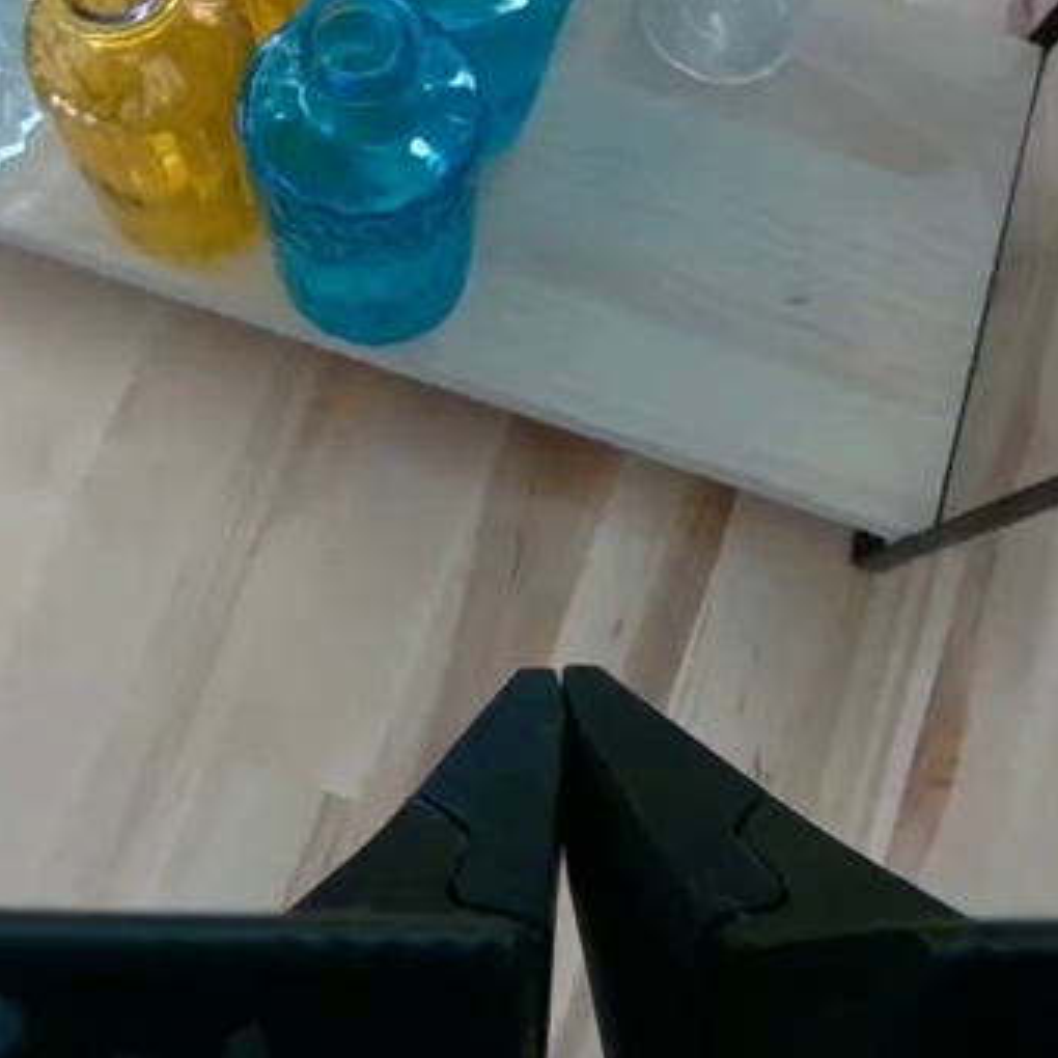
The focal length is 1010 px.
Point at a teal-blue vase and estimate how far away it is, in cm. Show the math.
Location: (362, 107)
Edge pixels: (250, 164), (477, 164)
Size in the image = 477 - 250 = 227 px
Actual size ≈ 5.7 cm
Distance = focal length × actual size / size in the image = 1010 × 5.7 / 227 = 25.4 cm
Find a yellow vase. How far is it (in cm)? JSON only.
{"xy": [141, 45], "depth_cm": 24.5}
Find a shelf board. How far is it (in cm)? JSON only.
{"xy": [742, 234], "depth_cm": 34.5}
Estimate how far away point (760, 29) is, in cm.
36.3
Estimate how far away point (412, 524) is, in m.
0.364
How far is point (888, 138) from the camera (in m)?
0.356
